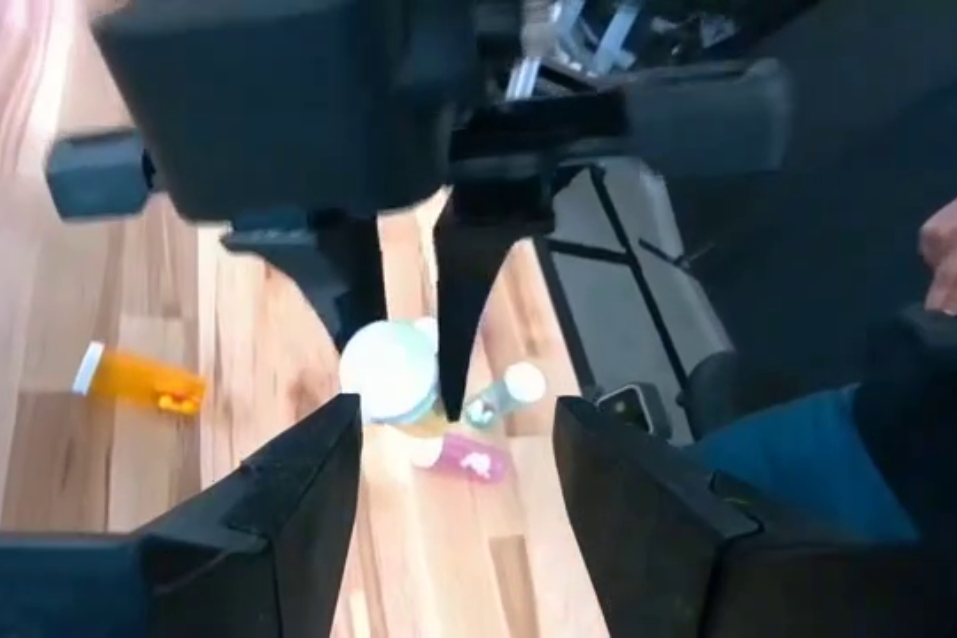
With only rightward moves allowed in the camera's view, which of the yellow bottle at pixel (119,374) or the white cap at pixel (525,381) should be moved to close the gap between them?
The yellow bottle.
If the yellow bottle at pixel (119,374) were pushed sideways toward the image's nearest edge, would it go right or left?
Left.
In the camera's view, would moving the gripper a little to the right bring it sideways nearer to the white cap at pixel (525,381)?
Yes.
